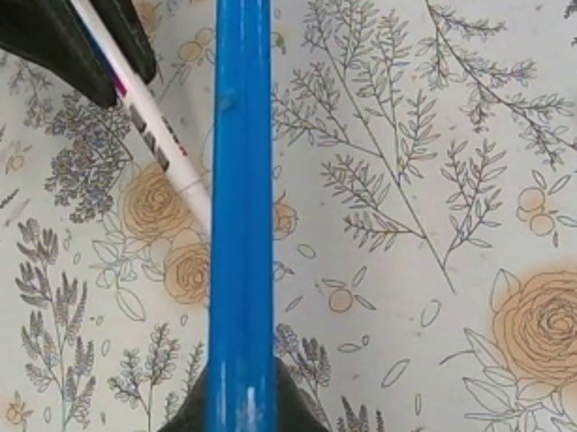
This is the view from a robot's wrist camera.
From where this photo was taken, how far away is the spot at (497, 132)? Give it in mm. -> roughly 283 mm
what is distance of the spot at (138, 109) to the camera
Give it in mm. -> roughly 243 mm
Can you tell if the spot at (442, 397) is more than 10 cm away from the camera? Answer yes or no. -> yes
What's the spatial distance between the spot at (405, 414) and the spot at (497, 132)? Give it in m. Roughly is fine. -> roughly 0.11 m
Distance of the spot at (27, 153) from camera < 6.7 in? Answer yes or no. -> no
